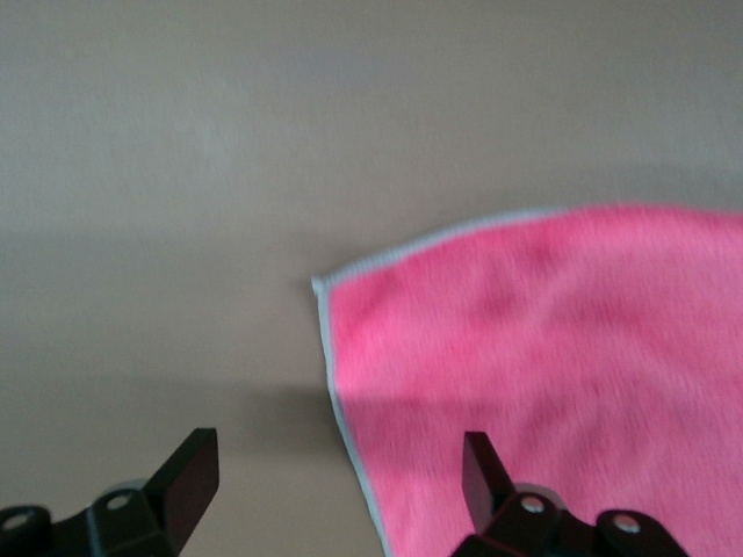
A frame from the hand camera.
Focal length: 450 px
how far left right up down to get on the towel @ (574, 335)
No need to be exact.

10 cm to the right, 3 cm up.

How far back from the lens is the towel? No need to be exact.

Approximately 20 cm.

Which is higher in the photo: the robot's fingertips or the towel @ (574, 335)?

The towel @ (574, 335).

